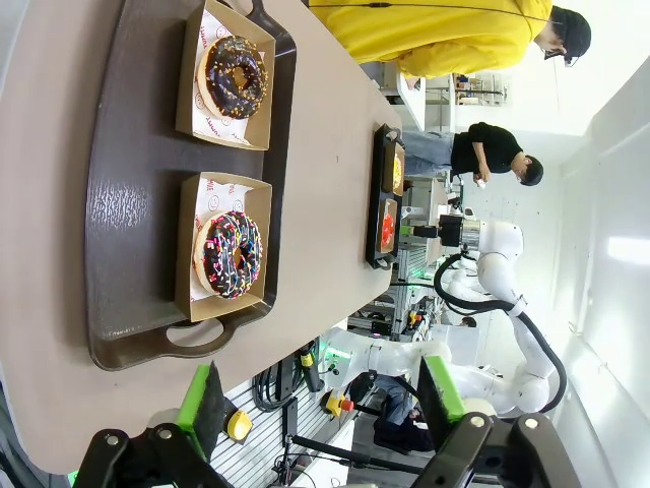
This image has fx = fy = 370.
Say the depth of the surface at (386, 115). 102 centimeters.
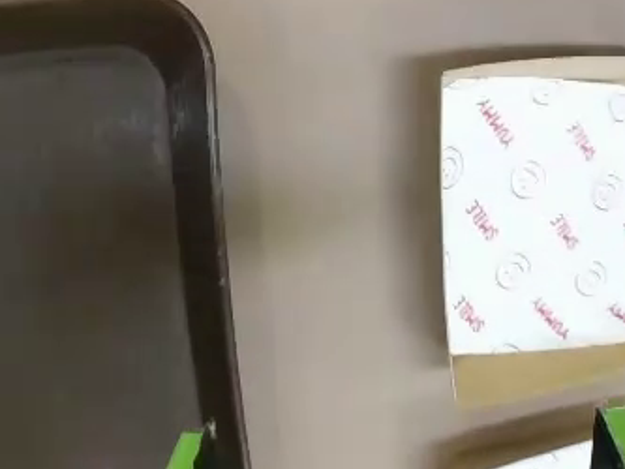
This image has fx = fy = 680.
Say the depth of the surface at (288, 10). 26 centimeters.
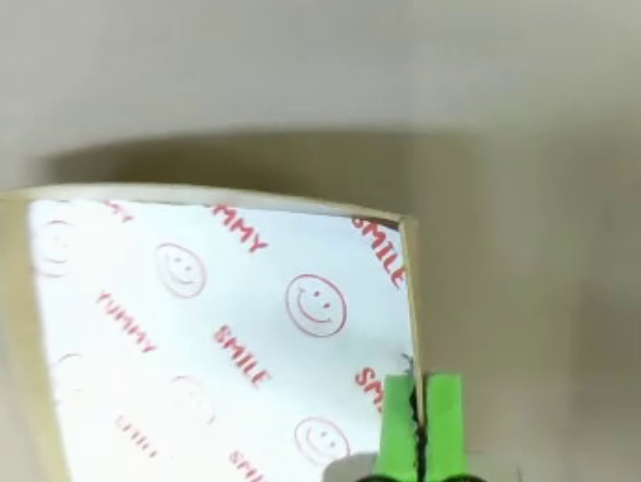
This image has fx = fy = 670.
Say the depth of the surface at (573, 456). 19 centimeters.
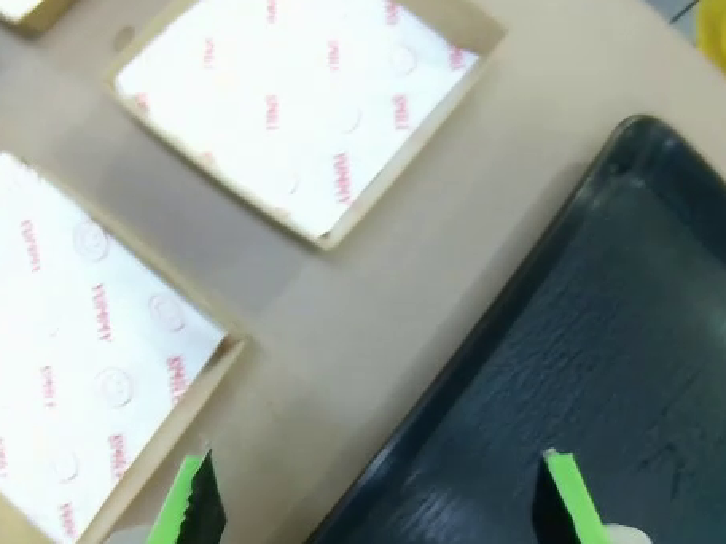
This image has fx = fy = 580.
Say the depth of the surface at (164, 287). 23 centimeters.
